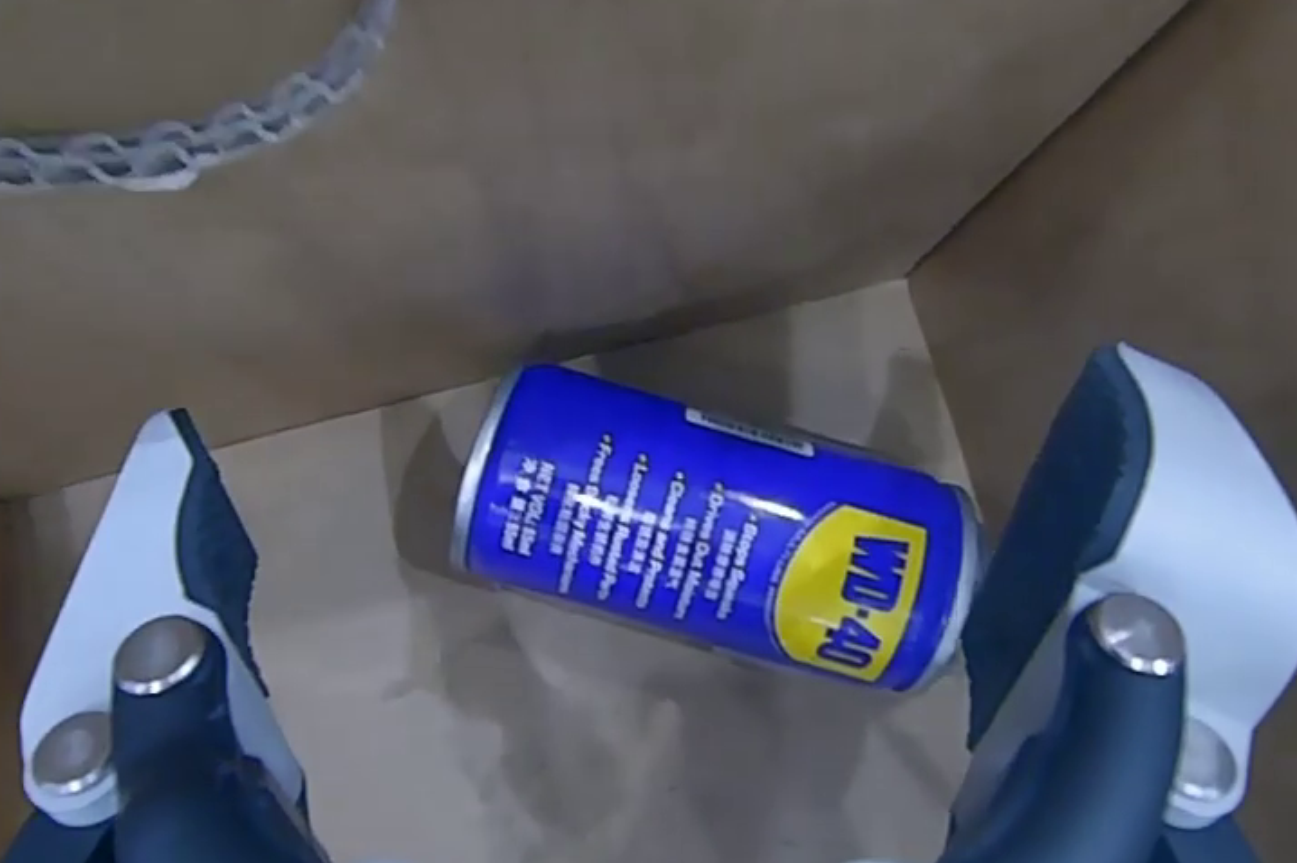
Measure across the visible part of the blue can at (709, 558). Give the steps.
Actual size ≈ 4.0 cm
Edge pixels: (687, 639), (745, 427)
Size in pixels = √((745 − 687)² + (639 − 427)²) = 220 px
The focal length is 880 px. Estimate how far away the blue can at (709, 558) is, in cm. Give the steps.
Depth = focal length × actual size / size in pixels = 880 × 4.0 / 220 = 16.0 cm
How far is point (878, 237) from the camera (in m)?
0.17
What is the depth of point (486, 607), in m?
0.20
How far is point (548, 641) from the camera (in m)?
0.20
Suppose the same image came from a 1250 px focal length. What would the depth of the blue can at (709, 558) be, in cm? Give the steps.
Depth = focal length × actual size / size in pixels = 1250 × 4.0 / 220 = 22.7 cm
